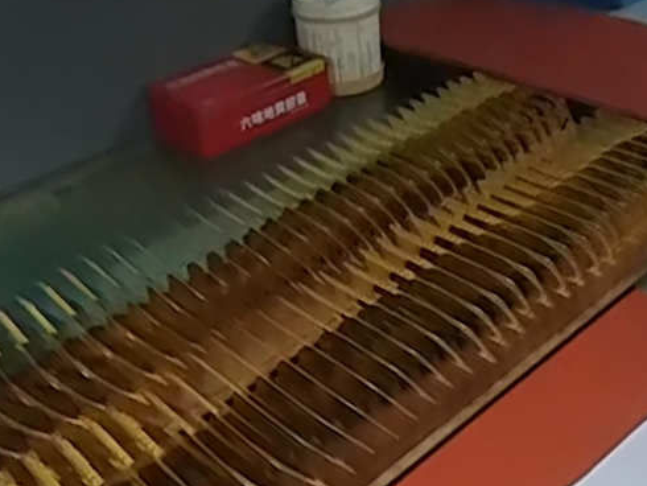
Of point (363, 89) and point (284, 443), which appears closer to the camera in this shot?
point (284, 443)

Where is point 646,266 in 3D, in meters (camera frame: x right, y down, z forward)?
(0.222, 0.016, 0.544)

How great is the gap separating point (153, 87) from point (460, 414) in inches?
20.20

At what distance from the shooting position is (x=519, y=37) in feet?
3.697

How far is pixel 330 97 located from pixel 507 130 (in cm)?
34.3

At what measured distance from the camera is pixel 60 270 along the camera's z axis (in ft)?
1.966

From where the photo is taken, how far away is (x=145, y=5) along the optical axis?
800mm

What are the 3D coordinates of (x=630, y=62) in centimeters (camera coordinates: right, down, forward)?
(38.1, -22.3, 97.6)

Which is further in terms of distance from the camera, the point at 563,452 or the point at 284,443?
the point at 563,452

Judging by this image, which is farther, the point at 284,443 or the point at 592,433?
the point at 592,433

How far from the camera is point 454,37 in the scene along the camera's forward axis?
1214mm

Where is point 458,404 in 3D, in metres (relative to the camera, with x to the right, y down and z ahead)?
(0.075, 0.090, 0.445)

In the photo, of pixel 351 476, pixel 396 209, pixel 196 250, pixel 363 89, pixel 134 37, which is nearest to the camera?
pixel 351 476

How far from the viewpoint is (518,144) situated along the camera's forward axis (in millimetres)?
565

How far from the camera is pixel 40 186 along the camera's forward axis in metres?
0.761

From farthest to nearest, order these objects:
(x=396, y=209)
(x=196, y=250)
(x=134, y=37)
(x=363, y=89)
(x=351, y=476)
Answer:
(x=363, y=89), (x=134, y=37), (x=196, y=250), (x=396, y=209), (x=351, y=476)

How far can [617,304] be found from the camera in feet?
1.711

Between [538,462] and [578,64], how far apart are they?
0.707 meters

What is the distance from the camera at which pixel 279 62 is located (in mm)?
852

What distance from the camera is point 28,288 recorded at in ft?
1.915

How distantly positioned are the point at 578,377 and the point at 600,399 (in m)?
0.019

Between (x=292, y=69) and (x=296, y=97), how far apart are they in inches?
1.33

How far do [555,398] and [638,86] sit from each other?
2.042 ft
